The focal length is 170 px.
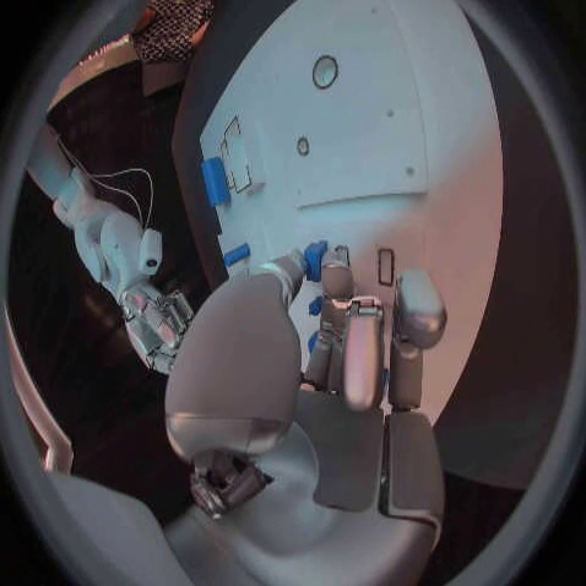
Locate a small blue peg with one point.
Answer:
[316, 258]

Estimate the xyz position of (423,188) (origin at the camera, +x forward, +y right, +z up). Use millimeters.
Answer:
(73, 78, 50)

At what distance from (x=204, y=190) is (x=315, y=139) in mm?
265

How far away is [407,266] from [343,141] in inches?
3.29

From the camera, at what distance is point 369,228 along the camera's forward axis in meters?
0.11

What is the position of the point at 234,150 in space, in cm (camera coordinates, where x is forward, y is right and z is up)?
(15.8, -6.8, 13.2)

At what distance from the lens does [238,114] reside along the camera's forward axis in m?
0.13

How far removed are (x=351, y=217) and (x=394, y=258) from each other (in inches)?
1.59

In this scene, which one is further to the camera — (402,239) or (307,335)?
(307,335)

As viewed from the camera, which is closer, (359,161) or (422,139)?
(422,139)

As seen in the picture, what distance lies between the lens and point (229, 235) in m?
0.25

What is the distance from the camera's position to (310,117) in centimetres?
10.1

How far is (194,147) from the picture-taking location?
0.25 m

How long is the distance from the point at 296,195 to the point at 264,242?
7.3cm

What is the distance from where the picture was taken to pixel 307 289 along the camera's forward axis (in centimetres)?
18.5

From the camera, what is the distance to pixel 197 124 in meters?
0.22

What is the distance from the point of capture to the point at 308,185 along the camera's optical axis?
12.7cm

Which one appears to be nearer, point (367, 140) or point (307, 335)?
point (367, 140)
